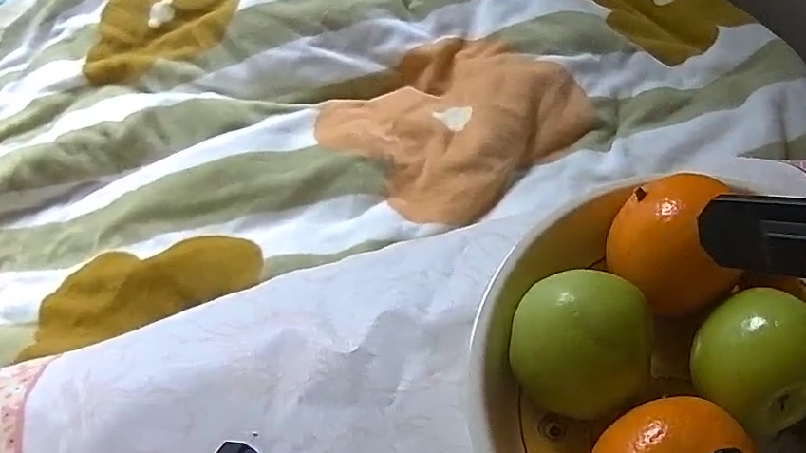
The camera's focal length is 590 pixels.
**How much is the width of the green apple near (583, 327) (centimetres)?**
5.0 cm

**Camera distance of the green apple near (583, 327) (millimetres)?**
191 mm

